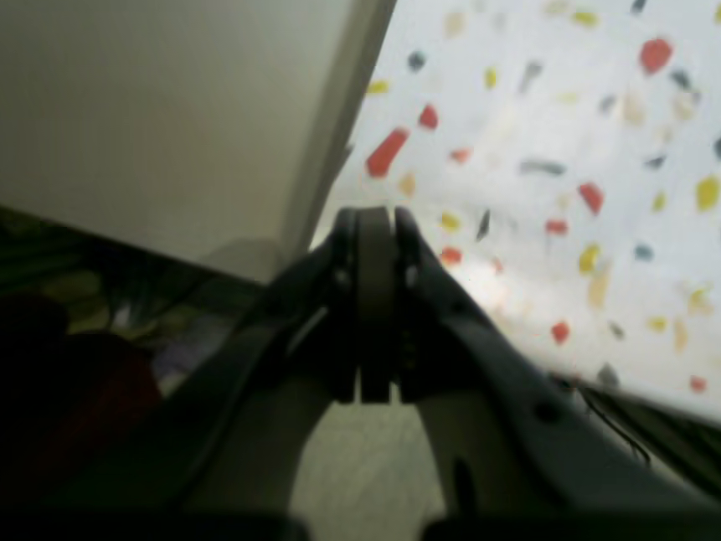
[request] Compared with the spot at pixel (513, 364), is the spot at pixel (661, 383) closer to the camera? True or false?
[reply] false
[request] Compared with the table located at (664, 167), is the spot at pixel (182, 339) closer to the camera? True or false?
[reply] false
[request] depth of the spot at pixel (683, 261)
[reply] 18.6cm
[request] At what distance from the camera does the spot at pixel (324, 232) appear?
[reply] 17.4cm
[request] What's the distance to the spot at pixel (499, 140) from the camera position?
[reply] 17.6cm
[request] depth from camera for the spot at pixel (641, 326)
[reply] 18.6cm
